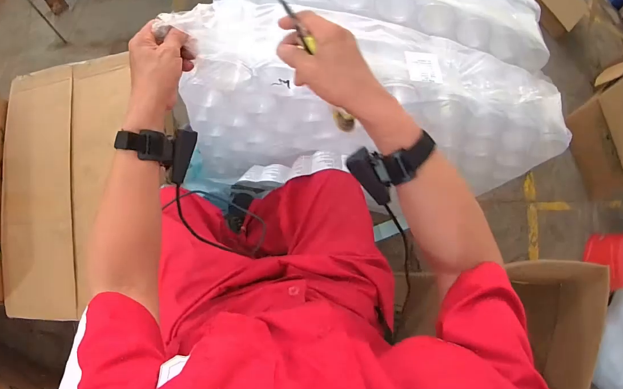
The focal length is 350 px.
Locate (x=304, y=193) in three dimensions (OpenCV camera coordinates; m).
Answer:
(-0.014, -0.002, 0.723)

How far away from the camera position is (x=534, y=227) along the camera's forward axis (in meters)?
1.275

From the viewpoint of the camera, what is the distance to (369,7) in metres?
0.583

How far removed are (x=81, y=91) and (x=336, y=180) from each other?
695 millimetres

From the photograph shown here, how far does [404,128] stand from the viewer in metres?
0.367

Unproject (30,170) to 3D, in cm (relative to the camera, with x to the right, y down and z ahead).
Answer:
(-69.6, -4.6, 67.4)

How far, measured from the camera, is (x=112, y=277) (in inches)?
12.91

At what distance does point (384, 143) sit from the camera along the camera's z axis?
37.6 centimetres

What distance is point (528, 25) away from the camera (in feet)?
1.892

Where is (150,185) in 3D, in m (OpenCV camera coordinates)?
(-0.181, -0.008, 0.367)

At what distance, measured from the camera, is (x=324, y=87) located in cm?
36.5

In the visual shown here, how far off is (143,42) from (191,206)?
0.385 meters

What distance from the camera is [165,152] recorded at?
0.397 metres

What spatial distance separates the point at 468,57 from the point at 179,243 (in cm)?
60.4

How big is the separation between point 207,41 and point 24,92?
2.272ft

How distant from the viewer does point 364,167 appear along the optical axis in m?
0.410
